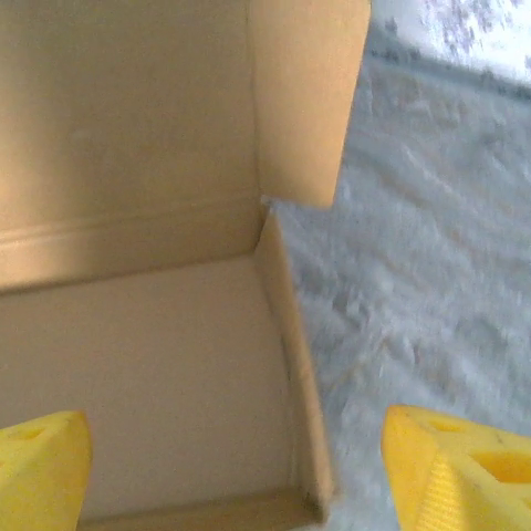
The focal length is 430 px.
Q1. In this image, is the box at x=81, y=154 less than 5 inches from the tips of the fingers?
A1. nope

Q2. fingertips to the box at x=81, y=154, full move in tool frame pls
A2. left: 2.9 inches / up: 1.2 inches / forward: 5.8 inches

